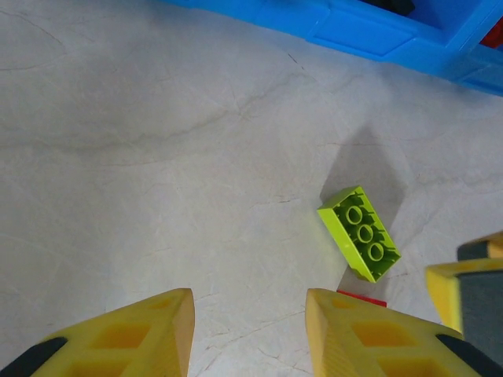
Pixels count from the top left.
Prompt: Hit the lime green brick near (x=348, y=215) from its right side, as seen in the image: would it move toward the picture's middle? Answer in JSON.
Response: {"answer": "yes"}

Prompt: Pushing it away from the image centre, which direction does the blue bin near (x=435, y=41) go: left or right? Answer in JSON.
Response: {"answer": "right"}

